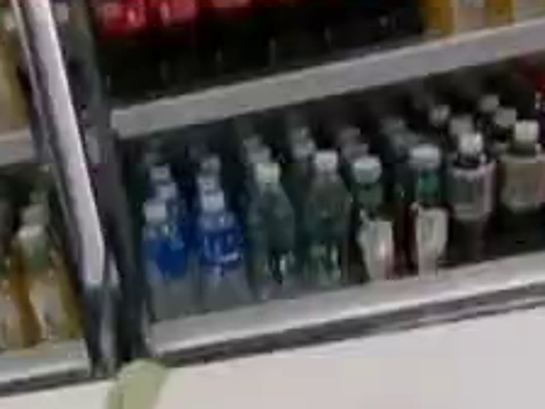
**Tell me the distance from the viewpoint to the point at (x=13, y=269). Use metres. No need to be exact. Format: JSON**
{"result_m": 1.15}

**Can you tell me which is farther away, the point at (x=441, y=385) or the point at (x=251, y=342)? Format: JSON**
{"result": "point at (x=251, y=342)"}

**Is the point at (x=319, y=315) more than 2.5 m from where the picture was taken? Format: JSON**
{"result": false}

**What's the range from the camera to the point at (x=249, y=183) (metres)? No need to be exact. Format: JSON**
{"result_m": 1.18}

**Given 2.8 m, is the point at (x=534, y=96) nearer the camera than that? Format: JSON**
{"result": true}

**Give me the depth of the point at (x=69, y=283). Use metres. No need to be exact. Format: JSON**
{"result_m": 1.15}

